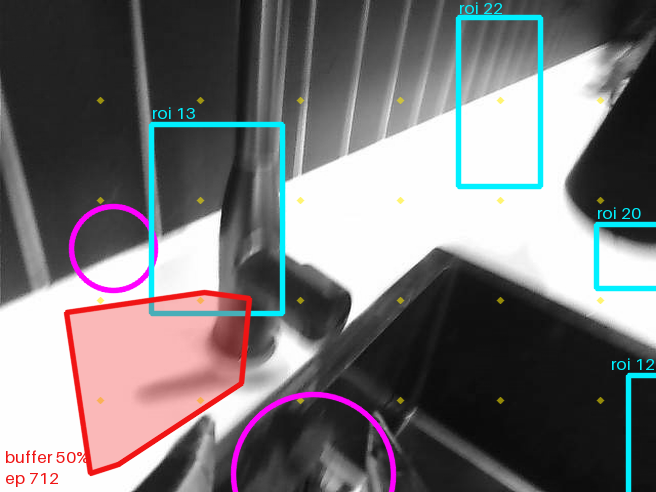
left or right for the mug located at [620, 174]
right
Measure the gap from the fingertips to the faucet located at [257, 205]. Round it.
about 7 inches
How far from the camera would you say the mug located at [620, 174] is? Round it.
about 11 inches
